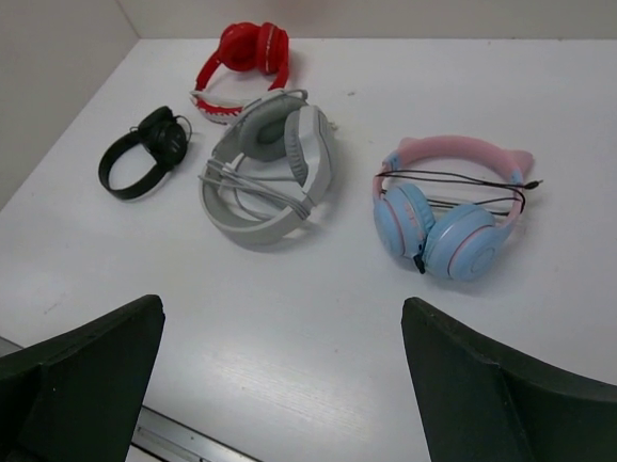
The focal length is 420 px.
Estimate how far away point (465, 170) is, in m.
0.55
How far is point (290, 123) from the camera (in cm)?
55.1
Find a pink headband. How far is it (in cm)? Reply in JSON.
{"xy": [511, 165], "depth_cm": 50.9}
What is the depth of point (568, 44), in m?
0.61
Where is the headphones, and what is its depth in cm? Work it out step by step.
Location: (279, 127)
Edges: (222, 232), (319, 108)
Apparent span = sqrt((319 - 222)^2 + (232 - 108)^2) = 157 px
Actual span: about 20.7 cm
Depth = focal length * actual span / apparent span = 420 * 20.7 / 157 = 55.4 cm
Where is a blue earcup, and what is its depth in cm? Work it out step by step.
Location: (465, 240)
Edges: (444, 277), (483, 209)
Apparent span = sqrt((483 - 444)^2 + (277 - 209)^2) = 78 px
Actual span: about 8.1 cm
Depth = focal length * actual span / apparent span = 420 * 8.1 / 78 = 43.6 cm
